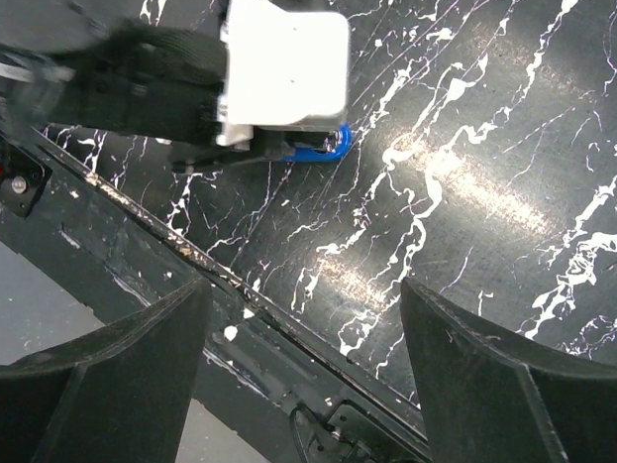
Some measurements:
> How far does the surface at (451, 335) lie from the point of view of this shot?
9.7 centimeters
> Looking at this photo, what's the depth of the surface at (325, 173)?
36.4 centimeters
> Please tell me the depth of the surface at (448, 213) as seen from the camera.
33.9 centimeters
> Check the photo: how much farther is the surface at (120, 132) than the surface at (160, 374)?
9.9 centimeters
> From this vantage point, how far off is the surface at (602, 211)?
30.9 centimeters
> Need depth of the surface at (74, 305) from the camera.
44.3 centimeters
